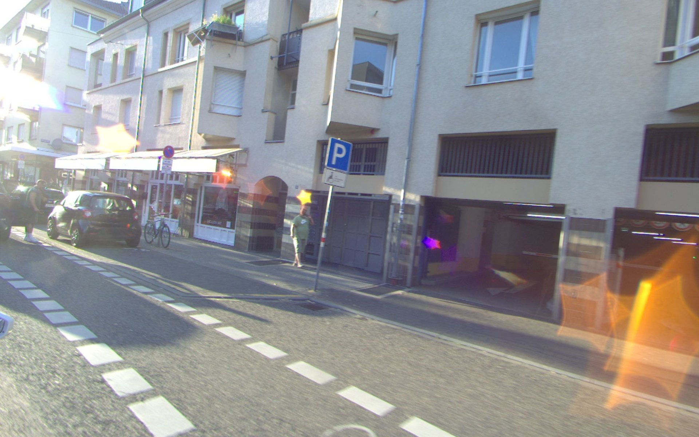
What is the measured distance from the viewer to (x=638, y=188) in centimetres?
661

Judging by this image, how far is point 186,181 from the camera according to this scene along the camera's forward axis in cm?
1552

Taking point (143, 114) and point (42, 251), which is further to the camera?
point (143, 114)

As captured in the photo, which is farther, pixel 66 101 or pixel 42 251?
pixel 66 101

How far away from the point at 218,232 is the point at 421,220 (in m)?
8.91

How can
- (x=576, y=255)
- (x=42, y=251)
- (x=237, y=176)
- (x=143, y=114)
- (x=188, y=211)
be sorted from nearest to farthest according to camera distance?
(x=576, y=255) → (x=42, y=251) → (x=237, y=176) → (x=188, y=211) → (x=143, y=114)

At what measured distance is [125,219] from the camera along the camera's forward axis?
10554 mm

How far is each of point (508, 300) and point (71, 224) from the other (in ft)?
39.5

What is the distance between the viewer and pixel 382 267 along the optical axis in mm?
11267

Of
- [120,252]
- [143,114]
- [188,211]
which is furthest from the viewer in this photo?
[143,114]

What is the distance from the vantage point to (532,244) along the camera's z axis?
59.4 ft

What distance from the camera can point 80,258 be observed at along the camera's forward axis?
868 cm

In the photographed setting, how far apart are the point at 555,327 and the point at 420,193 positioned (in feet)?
13.5

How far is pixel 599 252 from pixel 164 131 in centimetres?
1751

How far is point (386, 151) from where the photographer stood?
1139cm

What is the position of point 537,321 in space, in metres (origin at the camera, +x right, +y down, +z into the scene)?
(3.65, 1.74, 7.03)

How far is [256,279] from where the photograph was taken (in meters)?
8.41

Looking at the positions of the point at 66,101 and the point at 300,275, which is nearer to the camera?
the point at 300,275

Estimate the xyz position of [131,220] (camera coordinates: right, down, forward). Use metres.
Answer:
(-6.62, -0.22, 10.83)

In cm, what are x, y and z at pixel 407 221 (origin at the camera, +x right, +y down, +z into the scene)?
(146, -16, 926)

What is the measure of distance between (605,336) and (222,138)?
13143 millimetres

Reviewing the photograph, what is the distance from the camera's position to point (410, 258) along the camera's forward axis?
9.18 metres

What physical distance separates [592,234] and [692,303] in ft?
25.6
